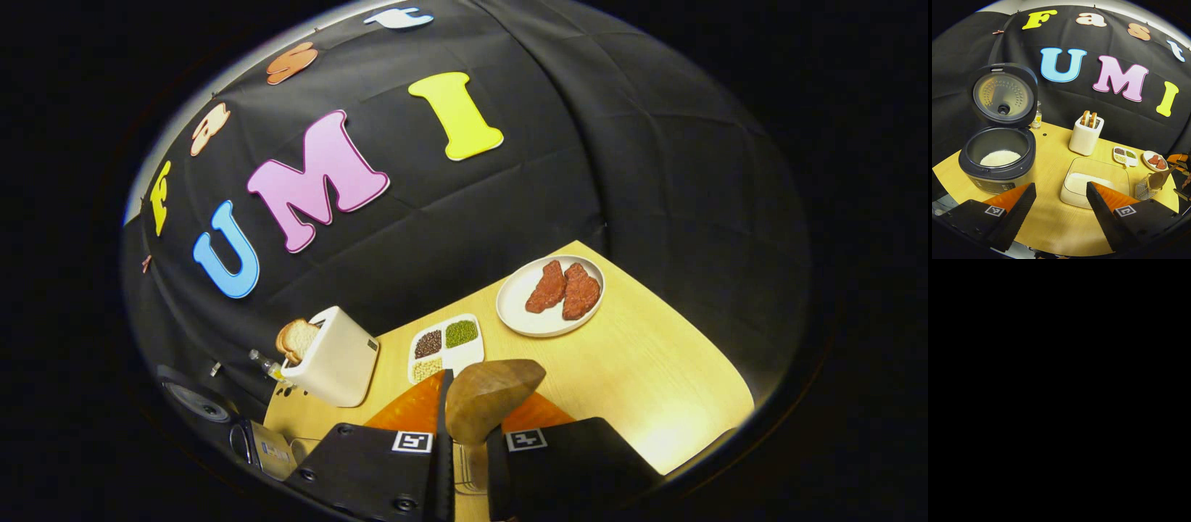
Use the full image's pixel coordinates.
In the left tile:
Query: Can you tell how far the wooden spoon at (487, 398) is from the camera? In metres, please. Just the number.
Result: 0.068
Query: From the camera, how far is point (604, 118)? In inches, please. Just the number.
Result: 18.6
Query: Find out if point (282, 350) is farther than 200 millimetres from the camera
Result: yep
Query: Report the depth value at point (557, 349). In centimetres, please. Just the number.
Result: 32.3
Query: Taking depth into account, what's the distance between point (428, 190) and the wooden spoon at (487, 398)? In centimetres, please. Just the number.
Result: 57.5
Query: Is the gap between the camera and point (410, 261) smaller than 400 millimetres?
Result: nope
